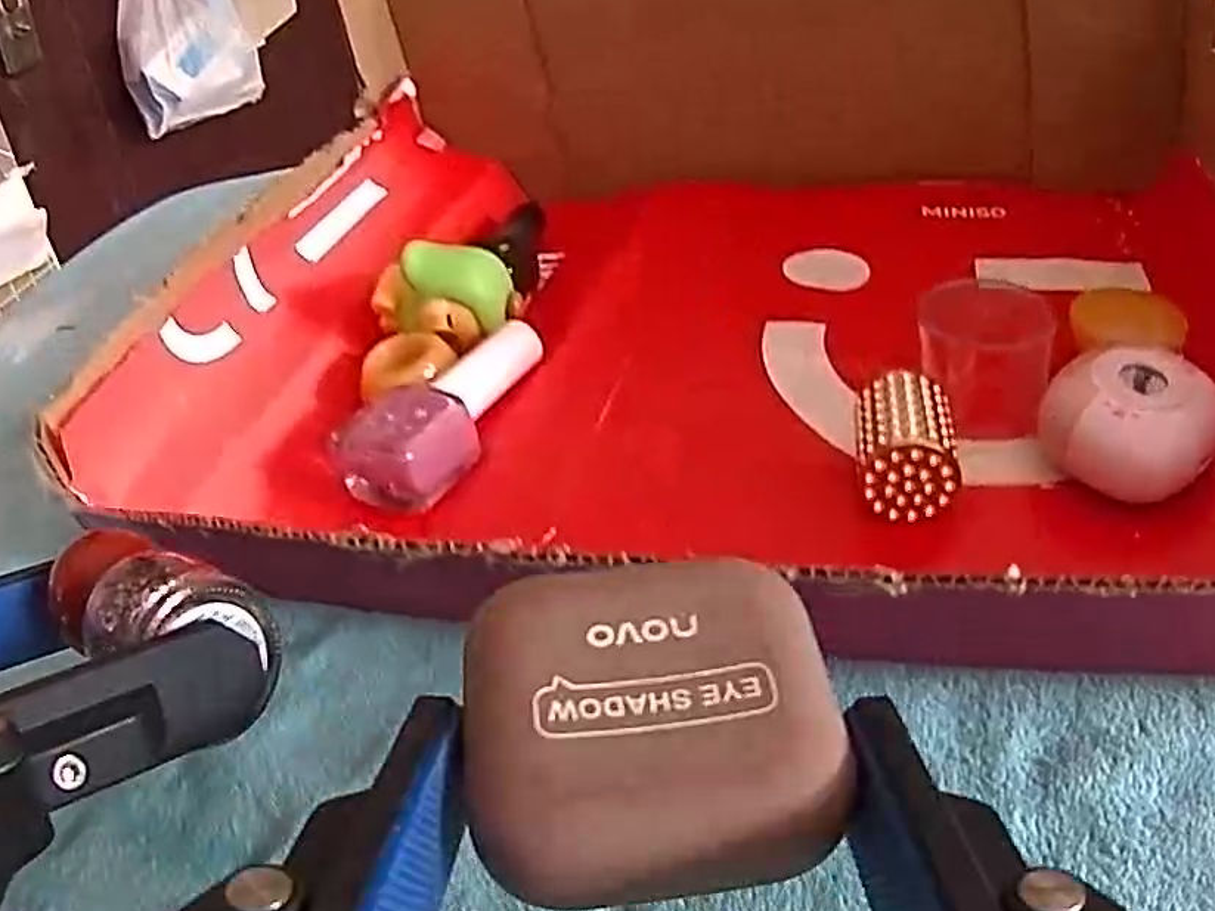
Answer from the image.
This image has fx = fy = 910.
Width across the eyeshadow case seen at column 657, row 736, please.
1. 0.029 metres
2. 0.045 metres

2. 0.045 metres

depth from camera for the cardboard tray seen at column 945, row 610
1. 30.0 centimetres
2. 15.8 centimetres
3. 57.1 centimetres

2. 15.8 centimetres

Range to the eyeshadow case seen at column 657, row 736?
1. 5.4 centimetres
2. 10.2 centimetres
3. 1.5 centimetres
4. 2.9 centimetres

2. 10.2 centimetres

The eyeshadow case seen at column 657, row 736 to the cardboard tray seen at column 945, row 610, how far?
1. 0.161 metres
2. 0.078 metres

2. 0.078 metres

